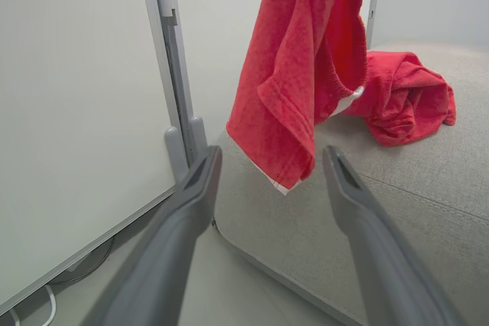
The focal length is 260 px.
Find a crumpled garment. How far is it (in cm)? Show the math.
Position in the image: (404, 99)
Opposite edges: (373, 135), (427, 68)
Size in the image = sqrt((427 - 373)^2 + (135 - 68)^2) = 86 px
Actual size: about 10.1 cm
Distance from the camera = focal length * actual size / size in the image = 260 * 10.1 / 86 = 30.5 cm
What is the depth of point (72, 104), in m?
0.447
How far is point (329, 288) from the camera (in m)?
0.370
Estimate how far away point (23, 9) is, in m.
0.361
